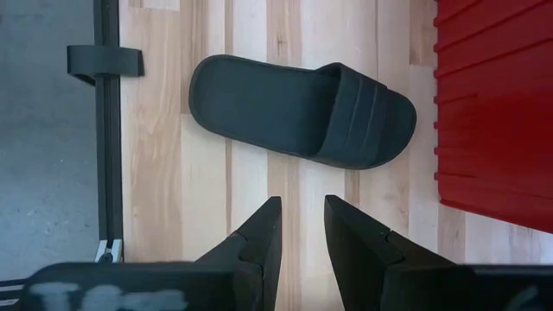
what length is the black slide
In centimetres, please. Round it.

24 cm

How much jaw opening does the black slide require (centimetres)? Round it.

9 cm

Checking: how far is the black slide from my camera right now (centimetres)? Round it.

27 cm

